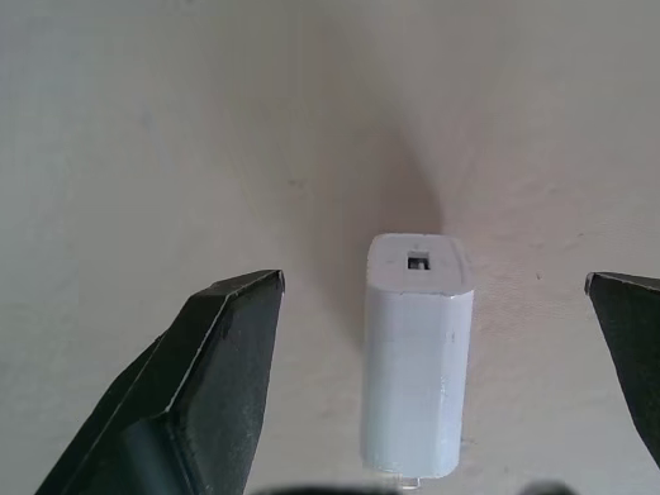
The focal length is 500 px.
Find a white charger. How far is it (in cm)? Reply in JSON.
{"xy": [418, 274], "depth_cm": 11.3}
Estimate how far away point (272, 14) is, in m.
0.12
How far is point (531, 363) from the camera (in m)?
0.15
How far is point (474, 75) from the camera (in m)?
0.13
